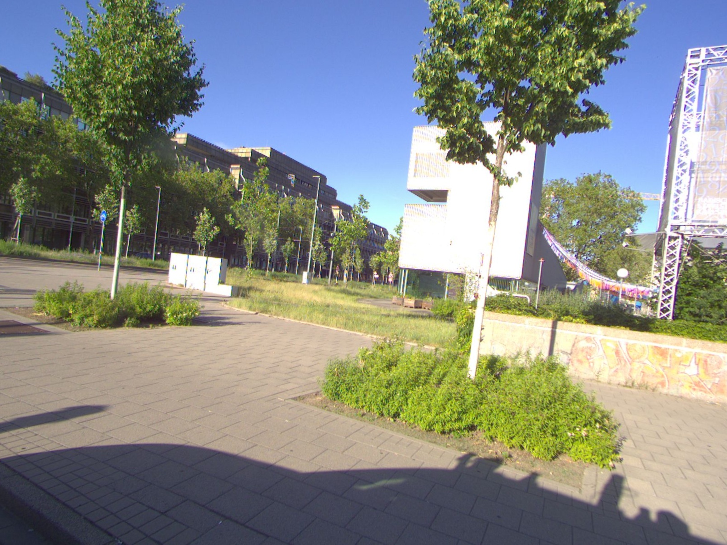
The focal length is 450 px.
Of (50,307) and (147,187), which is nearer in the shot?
(50,307)

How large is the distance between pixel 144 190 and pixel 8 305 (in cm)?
7341

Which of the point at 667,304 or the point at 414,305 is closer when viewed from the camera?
the point at 667,304

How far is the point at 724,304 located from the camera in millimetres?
12970

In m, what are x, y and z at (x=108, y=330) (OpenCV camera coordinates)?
(-4.28, 0.94, 7.43)

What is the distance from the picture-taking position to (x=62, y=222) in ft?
212

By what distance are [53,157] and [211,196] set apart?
24.7m

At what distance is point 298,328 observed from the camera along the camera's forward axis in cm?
1016

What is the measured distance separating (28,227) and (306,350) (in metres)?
70.0

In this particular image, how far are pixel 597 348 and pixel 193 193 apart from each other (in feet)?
247

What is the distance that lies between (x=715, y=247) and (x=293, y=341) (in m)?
16.8

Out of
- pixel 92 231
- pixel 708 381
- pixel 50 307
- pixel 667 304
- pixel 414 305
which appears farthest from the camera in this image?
pixel 92 231

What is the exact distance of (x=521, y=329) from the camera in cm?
862

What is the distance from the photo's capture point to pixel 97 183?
55667 mm

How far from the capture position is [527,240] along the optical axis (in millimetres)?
32057

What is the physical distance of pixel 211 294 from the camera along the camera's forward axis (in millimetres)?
17703

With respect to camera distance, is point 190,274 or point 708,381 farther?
point 190,274

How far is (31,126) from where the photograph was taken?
49.5 m

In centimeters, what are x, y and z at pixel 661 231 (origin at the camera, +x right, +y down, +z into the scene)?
(1054, -138, 1607)

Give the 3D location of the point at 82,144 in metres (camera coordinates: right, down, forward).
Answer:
(-32.73, -14.33, 52.16)

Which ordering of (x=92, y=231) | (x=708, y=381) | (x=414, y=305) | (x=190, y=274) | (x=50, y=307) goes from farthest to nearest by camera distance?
(x=92, y=231)
(x=414, y=305)
(x=190, y=274)
(x=50, y=307)
(x=708, y=381)

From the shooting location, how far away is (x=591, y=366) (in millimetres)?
7998

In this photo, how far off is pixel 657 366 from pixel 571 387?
4211 mm
